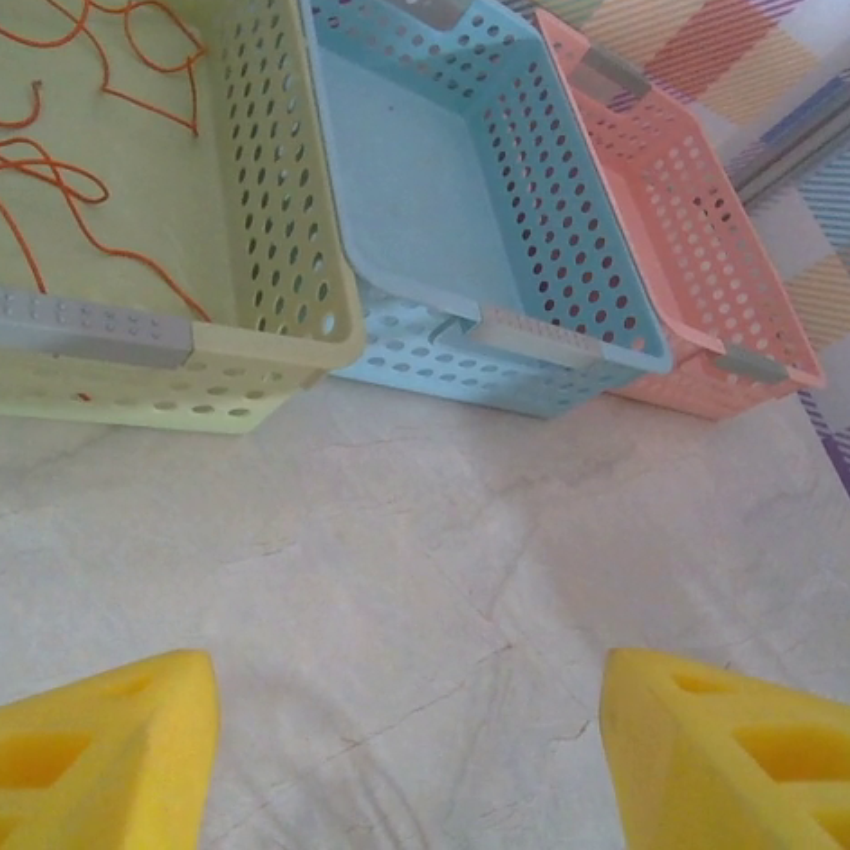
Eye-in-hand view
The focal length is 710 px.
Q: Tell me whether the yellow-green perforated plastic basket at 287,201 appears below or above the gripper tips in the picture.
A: Above
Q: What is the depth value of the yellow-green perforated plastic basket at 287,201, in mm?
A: About 308 mm
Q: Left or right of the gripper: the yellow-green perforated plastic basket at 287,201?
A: Left
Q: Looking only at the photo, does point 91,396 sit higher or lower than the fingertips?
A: Higher
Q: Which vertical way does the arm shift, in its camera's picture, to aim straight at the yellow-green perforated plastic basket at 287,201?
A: Up
